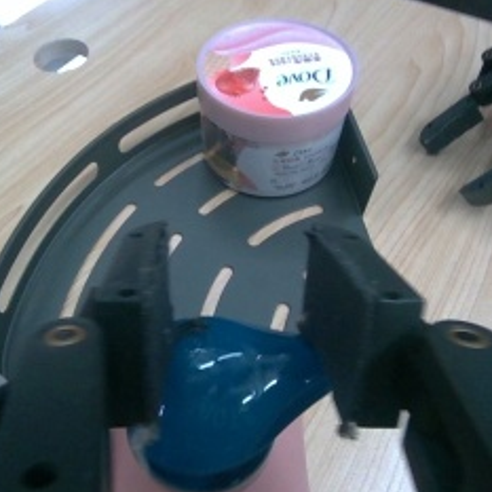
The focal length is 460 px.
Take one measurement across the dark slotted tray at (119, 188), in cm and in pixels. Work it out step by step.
Actual span ~ 21.5 cm
Edge pixels: (12, 238), (369, 189)
Span in the image = sqrt((369 - 12)**2 + (238 - 189)**2) = 360 px
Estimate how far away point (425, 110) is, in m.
0.350
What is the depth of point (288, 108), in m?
0.253
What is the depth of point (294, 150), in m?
0.270
